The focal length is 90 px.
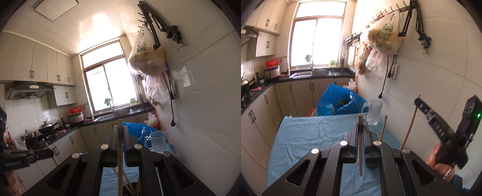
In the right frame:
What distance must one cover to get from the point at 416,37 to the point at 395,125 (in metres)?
0.632

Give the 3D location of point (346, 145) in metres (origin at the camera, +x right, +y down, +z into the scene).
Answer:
(-0.013, 0.040, 0.077)

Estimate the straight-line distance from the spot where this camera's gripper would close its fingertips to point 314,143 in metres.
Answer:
0.386

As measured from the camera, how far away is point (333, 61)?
1.778 metres

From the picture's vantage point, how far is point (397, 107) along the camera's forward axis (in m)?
0.636

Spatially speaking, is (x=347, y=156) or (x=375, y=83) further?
(x=375, y=83)

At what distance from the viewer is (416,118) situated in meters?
0.474

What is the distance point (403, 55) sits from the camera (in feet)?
1.687

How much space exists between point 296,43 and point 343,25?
3.527 ft

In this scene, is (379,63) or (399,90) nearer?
(399,90)

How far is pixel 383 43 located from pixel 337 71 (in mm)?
1413

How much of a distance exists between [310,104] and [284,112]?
58.5cm

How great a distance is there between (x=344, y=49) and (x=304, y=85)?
3.522 feet

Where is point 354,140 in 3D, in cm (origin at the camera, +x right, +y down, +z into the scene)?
(-0.6, 3.9, 8.4)

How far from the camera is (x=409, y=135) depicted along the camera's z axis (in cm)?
51.5

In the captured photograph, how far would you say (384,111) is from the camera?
2.590ft

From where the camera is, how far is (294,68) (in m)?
1.539

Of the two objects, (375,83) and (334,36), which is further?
(334,36)

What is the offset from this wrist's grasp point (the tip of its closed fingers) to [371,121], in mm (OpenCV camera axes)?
(70, 95, 451)

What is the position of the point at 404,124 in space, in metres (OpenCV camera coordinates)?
(0.299, 0.161, 0.565)

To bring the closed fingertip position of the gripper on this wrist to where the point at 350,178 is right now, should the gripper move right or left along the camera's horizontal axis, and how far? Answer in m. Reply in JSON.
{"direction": "left", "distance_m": 0.040}

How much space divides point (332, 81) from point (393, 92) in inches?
41.22

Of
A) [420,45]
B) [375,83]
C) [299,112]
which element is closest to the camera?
[420,45]

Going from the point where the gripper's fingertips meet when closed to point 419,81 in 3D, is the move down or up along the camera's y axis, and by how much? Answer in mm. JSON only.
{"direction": "up", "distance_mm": 147}

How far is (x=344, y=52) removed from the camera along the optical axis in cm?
164.6

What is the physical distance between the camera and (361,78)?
1.229 m

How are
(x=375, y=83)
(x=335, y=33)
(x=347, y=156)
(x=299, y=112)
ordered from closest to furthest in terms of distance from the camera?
(x=347, y=156)
(x=375, y=83)
(x=299, y=112)
(x=335, y=33)
